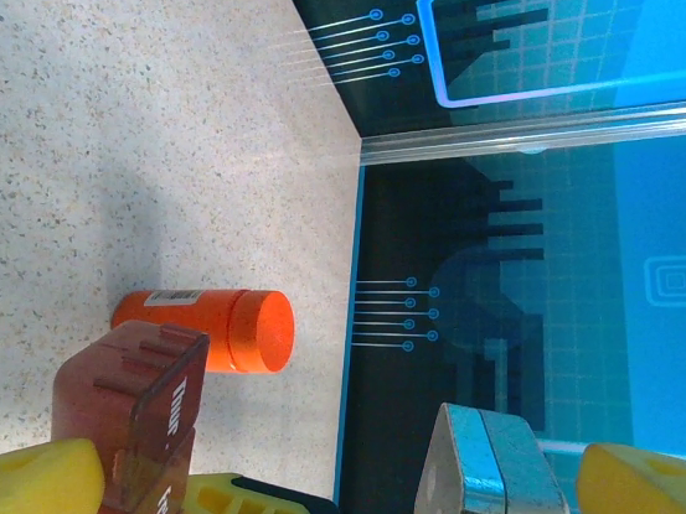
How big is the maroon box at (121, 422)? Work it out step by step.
Actual span ~ 4.2 cm
Edge pixels: (109, 505), (137, 322)
Apparent span = sqrt((137 - 109)**2 + (505 - 322)**2) = 185 px
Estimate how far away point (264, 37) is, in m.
0.519
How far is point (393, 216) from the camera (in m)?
0.868
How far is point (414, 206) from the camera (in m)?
0.860
